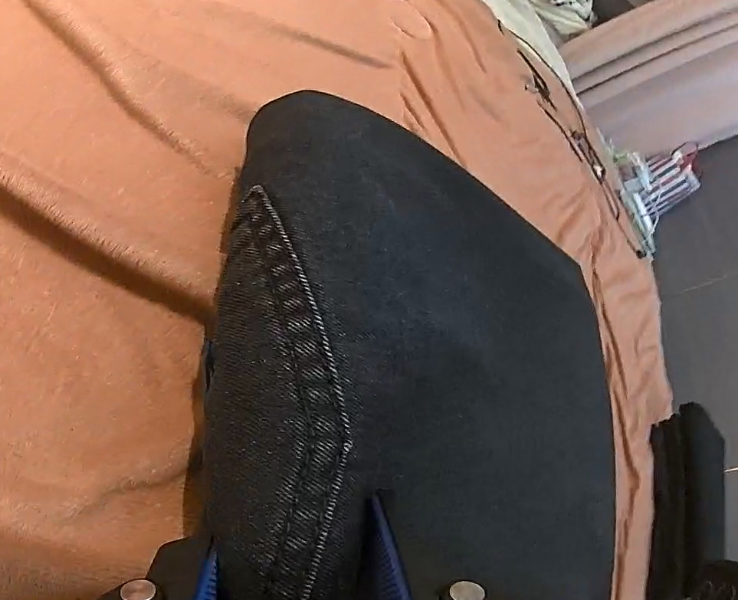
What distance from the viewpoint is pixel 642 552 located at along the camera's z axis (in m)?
0.497

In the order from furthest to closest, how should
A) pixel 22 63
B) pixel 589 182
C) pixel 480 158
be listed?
pixel 589 182 > pixel 480 158 > pixel 22 63

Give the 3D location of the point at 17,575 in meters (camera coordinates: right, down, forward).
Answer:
(-0.088, 0.067, 0.079)

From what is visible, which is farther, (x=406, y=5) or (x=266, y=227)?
(x=406, y=5)

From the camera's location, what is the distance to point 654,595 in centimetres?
49.6

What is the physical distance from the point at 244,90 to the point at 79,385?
15.7cm

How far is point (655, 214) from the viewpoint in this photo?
5.826ft

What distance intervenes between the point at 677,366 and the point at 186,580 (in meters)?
1.944

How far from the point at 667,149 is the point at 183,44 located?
2116 mm

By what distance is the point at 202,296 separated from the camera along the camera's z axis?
148mm

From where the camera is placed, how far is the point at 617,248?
2.329 ft

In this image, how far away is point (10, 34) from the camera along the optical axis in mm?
124

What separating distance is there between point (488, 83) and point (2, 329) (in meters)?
0.522

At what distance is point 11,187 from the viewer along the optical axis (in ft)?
0.361

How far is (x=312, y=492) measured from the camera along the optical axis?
96 mm

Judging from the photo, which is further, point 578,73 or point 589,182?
point 578,73

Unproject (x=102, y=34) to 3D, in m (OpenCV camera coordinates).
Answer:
(-0.105, -0.120, 0.155)

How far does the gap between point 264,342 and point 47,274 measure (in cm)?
6.8

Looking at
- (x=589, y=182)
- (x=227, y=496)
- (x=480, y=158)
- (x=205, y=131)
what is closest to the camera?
(x=227, y=496)

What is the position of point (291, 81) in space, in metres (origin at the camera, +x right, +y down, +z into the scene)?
(-0.037, -0.120, 0.235)

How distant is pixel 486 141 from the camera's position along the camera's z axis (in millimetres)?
413

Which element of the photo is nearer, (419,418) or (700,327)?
(419,418)

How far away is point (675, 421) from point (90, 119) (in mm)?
822
